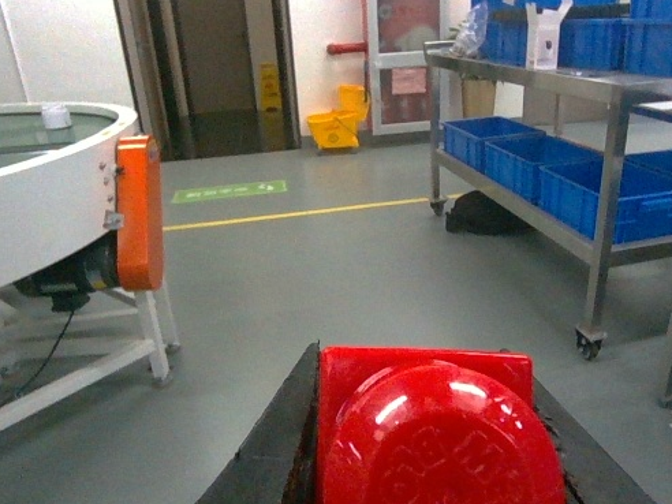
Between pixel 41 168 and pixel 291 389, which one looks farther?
pixel 41 168

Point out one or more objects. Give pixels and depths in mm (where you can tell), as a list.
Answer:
- dark doorway (212,29)
- shelf (609,172): 1571 mm

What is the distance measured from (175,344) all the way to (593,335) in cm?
146.5

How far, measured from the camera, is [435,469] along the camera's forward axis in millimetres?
64

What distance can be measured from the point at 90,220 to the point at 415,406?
152.2 cm

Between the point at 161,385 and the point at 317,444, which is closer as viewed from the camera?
the point at 317,444

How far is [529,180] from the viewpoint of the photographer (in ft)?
6.958

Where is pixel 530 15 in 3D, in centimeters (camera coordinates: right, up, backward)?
(73.2, 89.1, -201.5)

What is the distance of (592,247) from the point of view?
1717 millimetres

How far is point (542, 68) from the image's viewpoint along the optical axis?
6.637 ft

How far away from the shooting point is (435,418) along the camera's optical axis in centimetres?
6.6

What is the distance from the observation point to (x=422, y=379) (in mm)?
71

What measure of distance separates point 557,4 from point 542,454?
2413mm

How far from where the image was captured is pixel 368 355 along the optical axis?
8.2 centimetres

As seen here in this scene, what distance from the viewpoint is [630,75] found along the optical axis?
1698 millimetres

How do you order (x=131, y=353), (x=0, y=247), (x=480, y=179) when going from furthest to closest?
(x=480, y=179) → (x=131, y=353) → (x=0, y=247)

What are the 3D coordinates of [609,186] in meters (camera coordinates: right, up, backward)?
(0.808, 0.193, -1.583)

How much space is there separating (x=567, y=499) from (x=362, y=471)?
0.026 m
